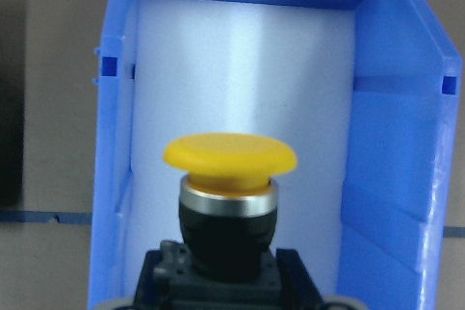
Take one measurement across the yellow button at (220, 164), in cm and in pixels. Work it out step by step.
Actual size ≈ 4.3 cm
Edges: (168, 164), (297, 164)
Size in pixels = 297 - 168 = 129 px
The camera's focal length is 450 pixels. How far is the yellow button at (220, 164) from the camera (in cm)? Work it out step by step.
Distance = focal length × actual size / size in pixels = 450 × 4.3 / 129 = 15.0 cm
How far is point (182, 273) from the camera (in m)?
0.138
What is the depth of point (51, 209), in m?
0.381
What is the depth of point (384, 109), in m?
0.312
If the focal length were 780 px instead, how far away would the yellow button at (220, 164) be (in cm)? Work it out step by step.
Distance = focal length × actual size / size in pixels = 780 × 4.3 / 129 = 26.0 cm
